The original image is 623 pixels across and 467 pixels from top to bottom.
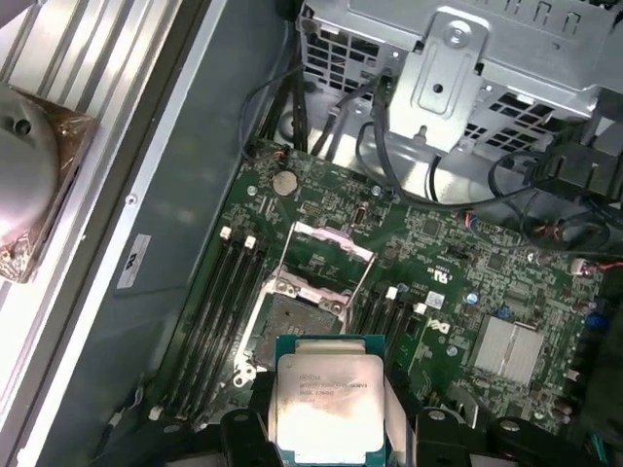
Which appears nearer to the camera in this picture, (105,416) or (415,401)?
(415,401)

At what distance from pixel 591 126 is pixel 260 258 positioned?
0.789ft

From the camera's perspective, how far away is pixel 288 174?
12.24 inches

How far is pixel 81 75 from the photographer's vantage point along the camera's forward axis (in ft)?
1.159

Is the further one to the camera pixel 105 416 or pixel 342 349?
pixel 105 416

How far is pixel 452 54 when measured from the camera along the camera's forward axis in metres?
0.236

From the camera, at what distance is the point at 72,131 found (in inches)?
13.23

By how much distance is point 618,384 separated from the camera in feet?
0.844

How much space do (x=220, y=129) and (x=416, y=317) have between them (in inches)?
7.57

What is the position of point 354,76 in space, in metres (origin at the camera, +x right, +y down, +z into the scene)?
(0.035, -0.124, 0.294)

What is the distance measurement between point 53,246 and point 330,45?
29.0 cm

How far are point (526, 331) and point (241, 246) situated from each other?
230 mm

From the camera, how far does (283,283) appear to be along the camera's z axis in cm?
30.3

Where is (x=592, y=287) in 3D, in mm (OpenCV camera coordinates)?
(226, 40, 305)

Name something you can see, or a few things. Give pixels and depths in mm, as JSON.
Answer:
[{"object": "cpu", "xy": [329, 405], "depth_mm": 153}, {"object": "cover", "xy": [331, 252], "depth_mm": 311}]

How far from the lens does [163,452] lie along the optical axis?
0.097 m

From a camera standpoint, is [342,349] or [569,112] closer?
[342,349]

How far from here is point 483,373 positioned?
0.300 m
